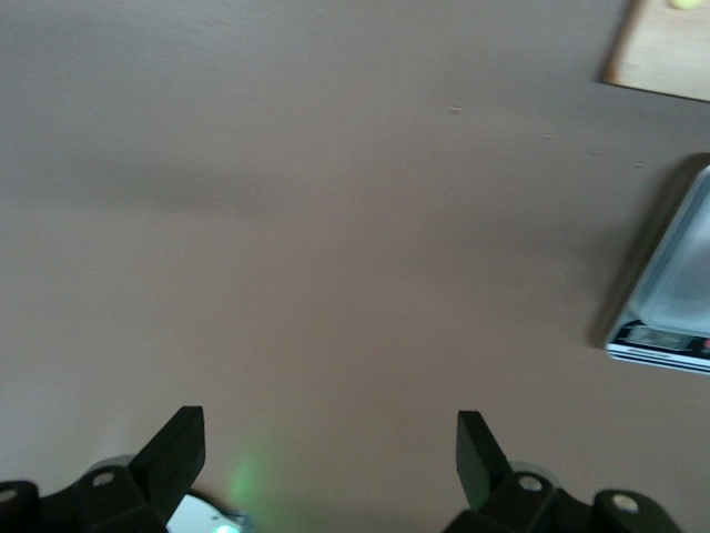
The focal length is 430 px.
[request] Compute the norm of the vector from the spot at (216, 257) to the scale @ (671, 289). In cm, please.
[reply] approx 41.3 cm
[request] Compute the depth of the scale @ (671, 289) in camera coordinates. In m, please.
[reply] I'd estimate 0.363 m.
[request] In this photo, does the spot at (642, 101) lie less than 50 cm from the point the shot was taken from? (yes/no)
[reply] Yes.
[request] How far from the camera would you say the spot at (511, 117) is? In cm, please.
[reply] Roughly 34.2 cm from the viewpoint.
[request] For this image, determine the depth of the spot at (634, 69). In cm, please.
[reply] 31.2 cm.
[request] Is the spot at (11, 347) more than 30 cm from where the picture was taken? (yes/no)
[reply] Yes.
